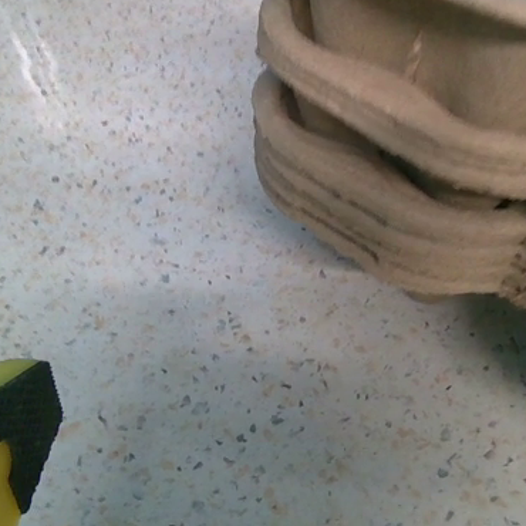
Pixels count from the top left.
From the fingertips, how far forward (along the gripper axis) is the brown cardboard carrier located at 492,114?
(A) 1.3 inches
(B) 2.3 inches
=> B
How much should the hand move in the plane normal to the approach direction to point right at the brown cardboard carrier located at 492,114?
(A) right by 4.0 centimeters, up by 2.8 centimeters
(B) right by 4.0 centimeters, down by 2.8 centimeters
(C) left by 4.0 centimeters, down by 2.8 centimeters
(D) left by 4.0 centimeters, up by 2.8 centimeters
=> A
